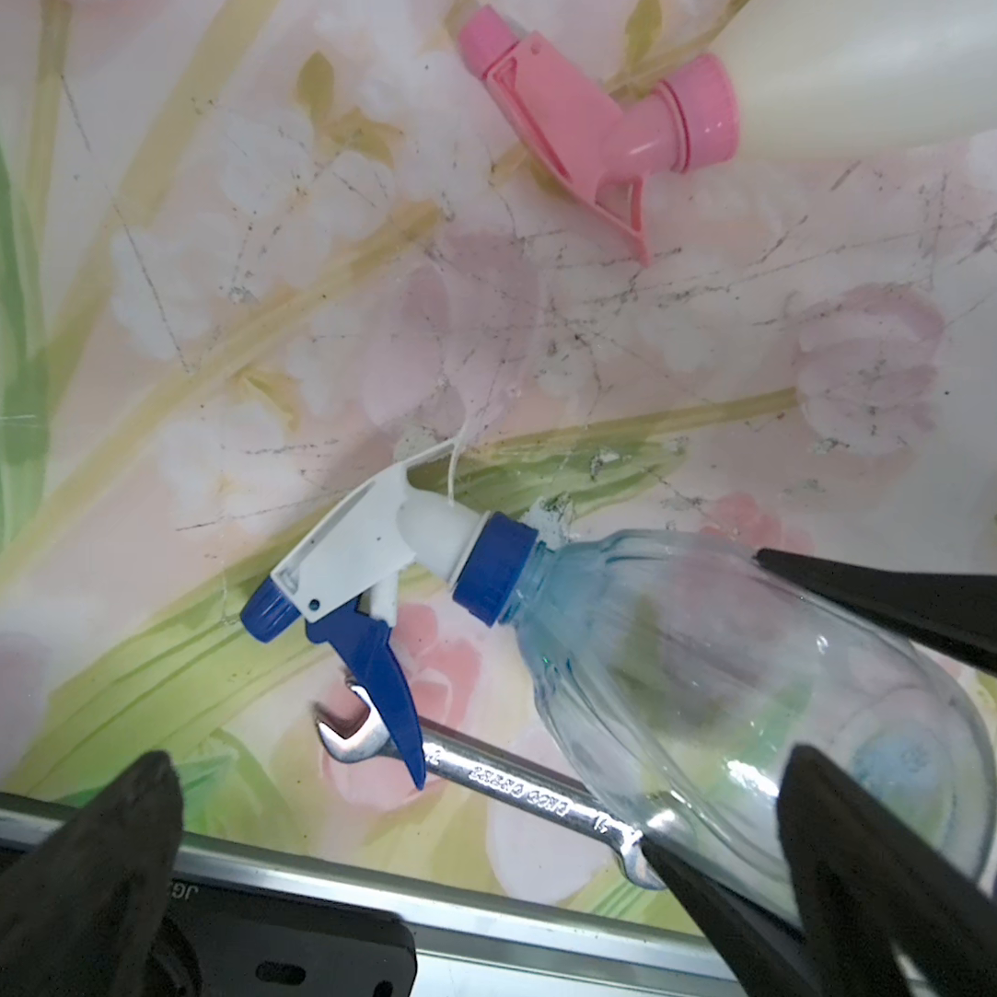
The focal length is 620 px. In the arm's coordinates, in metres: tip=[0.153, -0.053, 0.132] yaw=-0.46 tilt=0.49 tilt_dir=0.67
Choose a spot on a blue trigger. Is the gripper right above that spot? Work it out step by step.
Blue trigger: pixel (358, 636)
Going straight down, the gripper lands at: (403, 579)
Error right in the picture ≈ -0.016 m
Error up in the picture ≈ -0.011 m
Picture right, in the arm's axes = (cos(yaw), sin(yaw)) = (cos(-0.46), sin(-0.46)) = (0.896, -0.444)
Picture up, in the arm's axes = (-sin(yaw), cos(yaw)) = (0.444, 0.896)
Move = error right × picture right + error up × picture up = -0.016 × (0.896, -0.444) + (-0.011) × (0.444, 0.896) = (-0.019, -0.003) m
Goal = tip + move = (0.153, -0.053) + (-0.019, -0.003) = (0.134, -0.056) m
Distance to move = √((-0.019)² + (-0.003)²) = 0.019 m
Lined up (within 0.02 m)? 0.019 < 0.02, so yes
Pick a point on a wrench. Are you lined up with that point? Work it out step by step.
Wrench: pixel (469, 762)
Going straight down, the gripper lands at: (403, 579)
Error right in the picture ≈ 0.023 m
Error up in the picture ≈ -0.061 m
Picture right, in the arm's axes = (cos(yaw), sin(yaw)) = (cos(-0.46), sin(-0.46)) = (0.896, -0.444)
Picture up, in the arm's axes = (-sin(yaw), cos(yaw)) = (0.444, 0.896)
Move = error right × picture right + error up × picture up = 0.023 × (0.896, -0.444) + (-0.061) × (0.444, 0.896) = (-0.006, -0.065) m
Goal = tip + move = (0.153, -0.053) + (-0.006, -0.065) = (0.147, -0.118) m
Distance to move = √((-0.006)² + (-0.065)²) = 0.065 m
Lined up (within 0.02 m)? 0.065 ≥ 0.02, so no
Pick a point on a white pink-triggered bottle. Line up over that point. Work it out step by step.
White pink-triggered bottle: pixel (954, 11)
Going straight down, the gripper lands at: (403, 579)
Error right in the picture ≈ 0.144 m
Error up in the picture ≈ 0.154 m
Picture right, in the arm's axes = (cos(yaw), sin(yaw)) = (cos(-0.46), sin(-0.46)) = (0.896, -0.444)
Picture up, in the arm's axes = (-sin(yaw), cos(yaw)) = (0.444, 0.896)
Move = error right × picture right + error up × picture up = 0.144 × (0.896, -0.444) + 0.154 × (0.444, 0.896) = (0.197, 0.074) m
Goal = tip + move = (0.153, -0.053) + (0.197, 0.074) = (0.350, 0.021) m
Distance to move = √(0.197² + 0.074²) = 0.210 m
Lined up before the move (within 0.02 m)? 0.210 ≥ 0.02, so no
